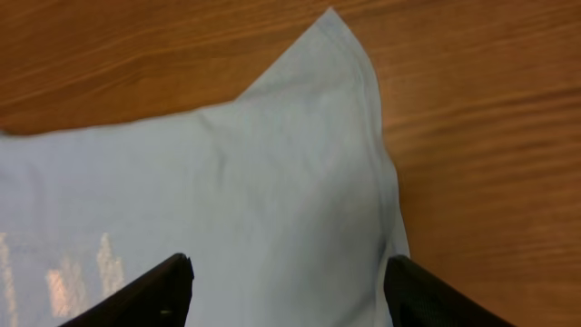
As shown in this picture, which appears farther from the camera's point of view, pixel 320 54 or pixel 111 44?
pixel 111 44

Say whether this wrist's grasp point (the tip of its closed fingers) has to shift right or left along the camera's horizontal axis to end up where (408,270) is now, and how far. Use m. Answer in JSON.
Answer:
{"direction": "right", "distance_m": 0.033}

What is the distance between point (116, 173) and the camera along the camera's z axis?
276mm

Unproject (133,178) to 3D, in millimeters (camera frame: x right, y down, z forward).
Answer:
(-143, 15, 272)

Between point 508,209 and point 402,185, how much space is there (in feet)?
0.23

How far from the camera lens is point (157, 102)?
0.27 metres

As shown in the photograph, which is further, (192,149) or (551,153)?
(192,149)

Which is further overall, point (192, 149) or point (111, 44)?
point (111, 44)

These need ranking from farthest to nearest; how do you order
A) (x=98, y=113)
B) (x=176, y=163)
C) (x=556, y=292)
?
(x=98, y=113) → (x=176, y=163) → (x=556, y=292)

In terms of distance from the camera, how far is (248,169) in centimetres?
24.6

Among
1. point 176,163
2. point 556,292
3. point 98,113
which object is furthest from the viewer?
point 98,113

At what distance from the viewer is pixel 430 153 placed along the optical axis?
21.4cm

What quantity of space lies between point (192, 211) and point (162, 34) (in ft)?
0.54

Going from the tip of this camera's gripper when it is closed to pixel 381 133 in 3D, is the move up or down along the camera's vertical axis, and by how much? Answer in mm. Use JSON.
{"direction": "up", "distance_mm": 56}

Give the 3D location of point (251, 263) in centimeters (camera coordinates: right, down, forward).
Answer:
(-3.1, 8.4, 24.4)

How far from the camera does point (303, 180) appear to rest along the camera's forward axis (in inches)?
9.27

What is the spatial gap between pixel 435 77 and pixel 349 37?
71mm

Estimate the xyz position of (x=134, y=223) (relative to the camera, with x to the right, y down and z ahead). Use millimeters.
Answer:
(-141, 57, 271)

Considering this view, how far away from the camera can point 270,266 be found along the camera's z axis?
0.789 ft

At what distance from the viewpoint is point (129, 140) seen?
27.4 centimetres

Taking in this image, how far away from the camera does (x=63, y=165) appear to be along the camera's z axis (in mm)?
291

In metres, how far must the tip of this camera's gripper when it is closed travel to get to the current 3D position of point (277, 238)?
0.15

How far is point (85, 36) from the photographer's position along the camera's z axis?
0.29 m

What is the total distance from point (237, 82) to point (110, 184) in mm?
157

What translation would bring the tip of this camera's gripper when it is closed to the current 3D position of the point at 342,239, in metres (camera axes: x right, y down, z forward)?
(0.043, 0.025, 0.133)

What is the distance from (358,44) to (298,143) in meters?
0.09

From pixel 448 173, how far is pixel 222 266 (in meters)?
0.19
